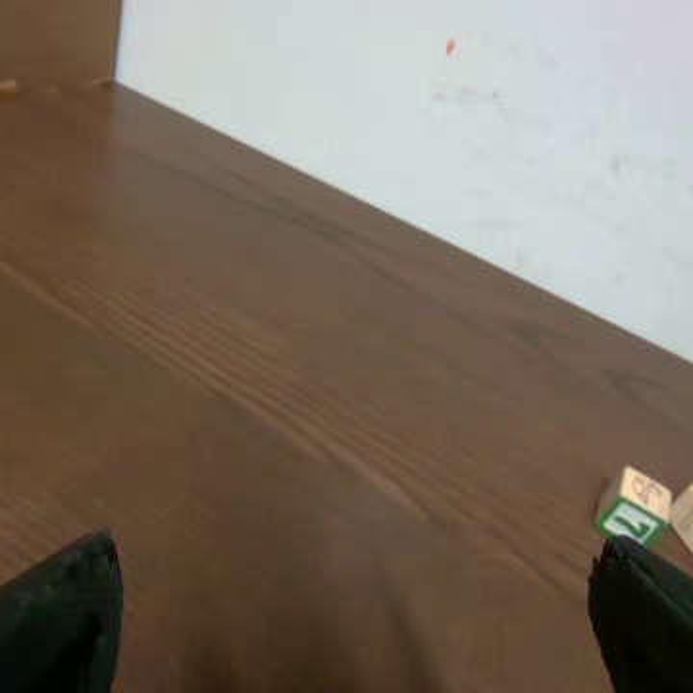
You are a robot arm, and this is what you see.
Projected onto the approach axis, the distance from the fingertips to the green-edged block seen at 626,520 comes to 20 centimeters.
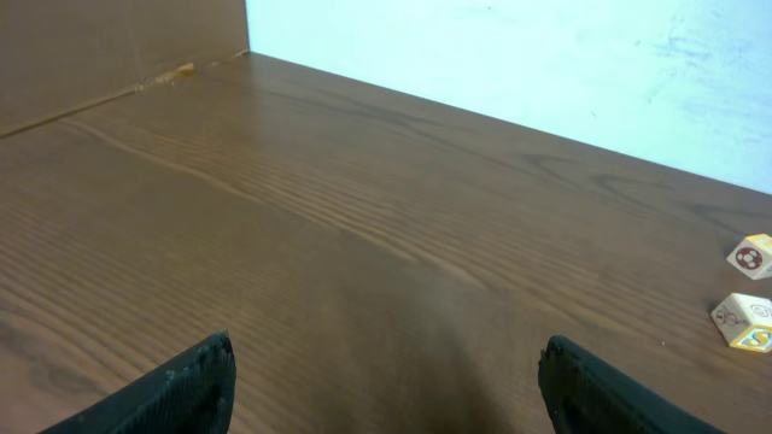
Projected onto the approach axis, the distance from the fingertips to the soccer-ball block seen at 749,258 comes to 24 centimeters.
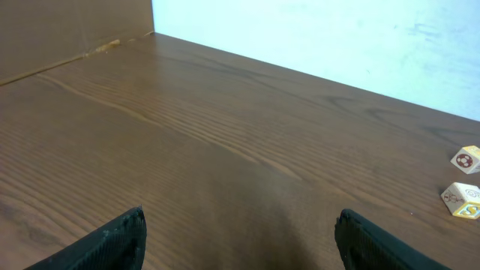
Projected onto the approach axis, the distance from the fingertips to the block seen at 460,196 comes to 16 centimeters.
